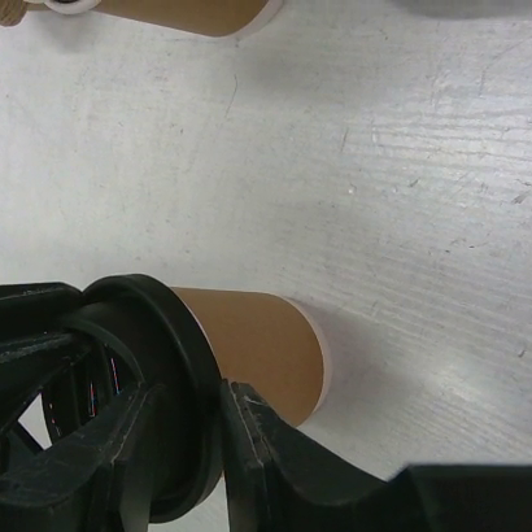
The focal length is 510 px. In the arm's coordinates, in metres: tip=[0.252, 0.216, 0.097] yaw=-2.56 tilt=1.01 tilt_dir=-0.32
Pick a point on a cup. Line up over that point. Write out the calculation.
Cup: at (267, 344)
Where the gripper would land: (185, 373)
Error right in the picture ~ -0.006 m, ignoring height (the point only appears right of the landing spot because of the viewpoint)
Error up in the picture ~ 0.000 m
Picture right, in the arm's axes = (cos(yaw), sin(yaw)) = (cos(-2.56), sin(-2.56)) = (-0.836, -0.549)
Picture up, in the arm's axes = (-sin(yaw), cos(yaw)) = (0.549, -0.836)
Move = error right * picture right + error up * picture up = -0.006 * (-0.836, -0.549) + 0.000 * (0.549, -0.836) = (0.005, 0.003) m
New position = tip + move = (0.252, 0.216) + (0.005, 0.003) = (0.257, 0.219) m
Length of the move = sqrt(0.005**2 + 0.003**2) = 0.006 m
Lined up before the move (within 0.02 m)? 0.006 < 0.02, so yes
